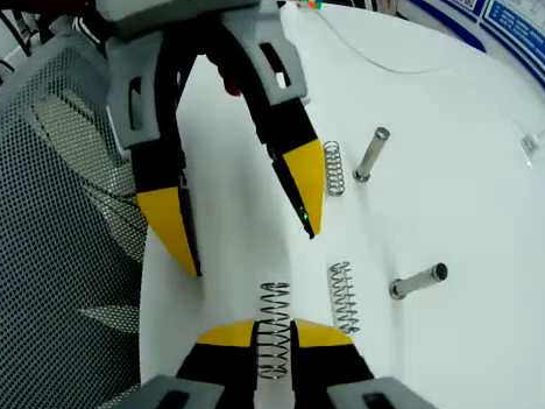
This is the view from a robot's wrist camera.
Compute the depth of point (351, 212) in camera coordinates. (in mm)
198 mm

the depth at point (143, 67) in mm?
91 mm

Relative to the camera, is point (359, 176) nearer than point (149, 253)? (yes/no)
No

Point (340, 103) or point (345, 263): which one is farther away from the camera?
Point (340, 103)

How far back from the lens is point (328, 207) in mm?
200 mm

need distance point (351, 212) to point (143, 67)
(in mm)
181 mm

